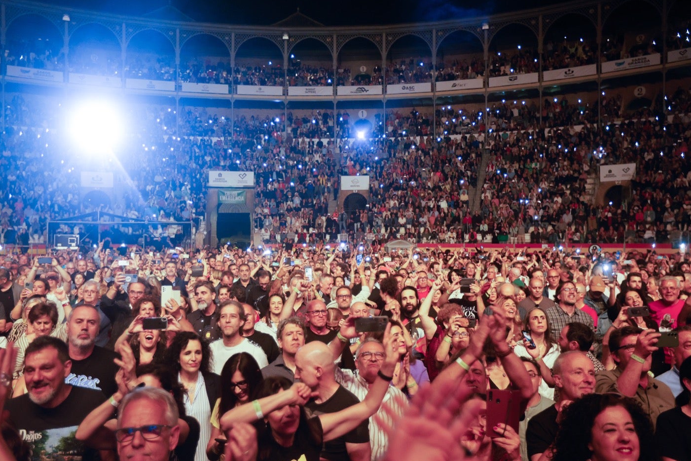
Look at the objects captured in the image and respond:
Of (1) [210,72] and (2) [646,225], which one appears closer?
(2) [646,225]

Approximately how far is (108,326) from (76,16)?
34.2 m

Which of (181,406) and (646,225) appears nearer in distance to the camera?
(181,406)

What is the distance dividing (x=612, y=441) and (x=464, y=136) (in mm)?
35145

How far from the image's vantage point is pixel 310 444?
11.7 feet

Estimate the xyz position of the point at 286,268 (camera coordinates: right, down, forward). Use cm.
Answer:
(-126, 80, 1338)

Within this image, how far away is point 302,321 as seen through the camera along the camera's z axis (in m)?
6.21

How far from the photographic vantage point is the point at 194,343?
15.8 ft

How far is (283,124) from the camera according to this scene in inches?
1635

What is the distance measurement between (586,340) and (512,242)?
2251cm

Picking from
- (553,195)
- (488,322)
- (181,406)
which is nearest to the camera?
(488,322)

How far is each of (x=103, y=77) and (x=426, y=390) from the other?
39686 mm

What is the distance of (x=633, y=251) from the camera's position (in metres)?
17.1

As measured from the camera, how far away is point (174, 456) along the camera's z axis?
4016 mm

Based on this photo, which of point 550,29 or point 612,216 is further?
point 550,29

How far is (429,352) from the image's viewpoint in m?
6.72

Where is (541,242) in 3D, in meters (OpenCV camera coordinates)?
(8.29, 0.49, 26.85)

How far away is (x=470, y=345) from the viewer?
11.6ft

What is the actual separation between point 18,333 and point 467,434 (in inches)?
207

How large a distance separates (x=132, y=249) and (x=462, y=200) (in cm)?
1736

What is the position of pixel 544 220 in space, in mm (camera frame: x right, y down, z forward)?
(9162, -442, 29310)

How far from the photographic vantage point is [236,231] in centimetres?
3466

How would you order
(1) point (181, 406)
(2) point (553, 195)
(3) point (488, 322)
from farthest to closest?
(2) point (553, 195) > (1) point (181, 406) > (3) point (488, 322)
